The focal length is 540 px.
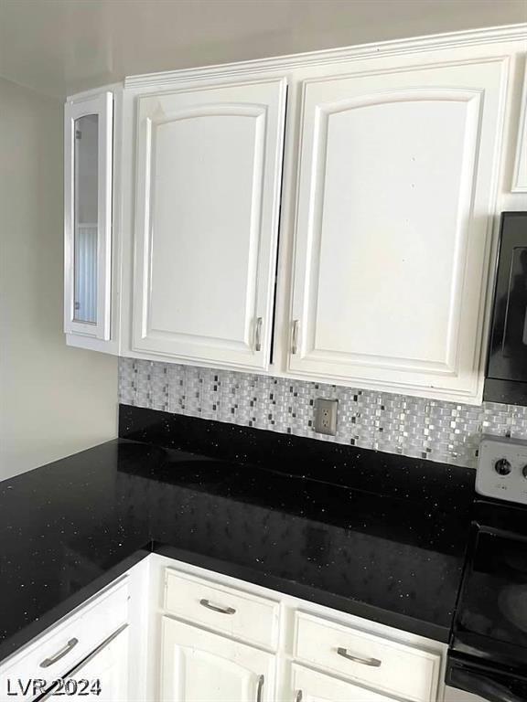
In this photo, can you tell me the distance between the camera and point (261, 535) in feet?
4.81

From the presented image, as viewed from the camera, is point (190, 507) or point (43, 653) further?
point (190, 507)

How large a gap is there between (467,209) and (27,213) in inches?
67.5

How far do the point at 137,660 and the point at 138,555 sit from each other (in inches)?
12.9

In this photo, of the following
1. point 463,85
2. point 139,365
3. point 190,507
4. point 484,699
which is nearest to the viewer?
point 484,699

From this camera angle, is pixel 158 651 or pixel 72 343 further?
pixel 72 343

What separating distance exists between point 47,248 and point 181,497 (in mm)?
1190

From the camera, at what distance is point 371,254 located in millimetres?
1420

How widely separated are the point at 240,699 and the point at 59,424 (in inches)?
53.4

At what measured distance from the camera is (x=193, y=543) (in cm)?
140

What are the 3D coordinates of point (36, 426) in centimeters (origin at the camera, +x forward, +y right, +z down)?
(232, -97, 32)

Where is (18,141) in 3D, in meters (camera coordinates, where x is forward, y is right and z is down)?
(2.17, -0.98, -0.84)

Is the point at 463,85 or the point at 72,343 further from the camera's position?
the point at 72,343

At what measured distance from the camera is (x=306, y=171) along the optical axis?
57.8 inches

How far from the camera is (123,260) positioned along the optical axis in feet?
5.72

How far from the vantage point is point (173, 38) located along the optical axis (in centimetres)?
142

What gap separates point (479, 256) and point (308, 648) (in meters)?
1.02

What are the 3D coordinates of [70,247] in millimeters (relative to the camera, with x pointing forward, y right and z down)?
(1840, -652, -352)

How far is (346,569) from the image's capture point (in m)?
1.31

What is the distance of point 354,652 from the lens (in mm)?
1216

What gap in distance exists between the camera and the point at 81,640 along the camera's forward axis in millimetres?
1247

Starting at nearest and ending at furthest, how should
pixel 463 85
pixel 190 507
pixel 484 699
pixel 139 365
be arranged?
1. pixel 484 699
2. pixel 463 85
3. pixel 190 507
4. pixel 139 365

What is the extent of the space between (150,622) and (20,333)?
1341 millimetres
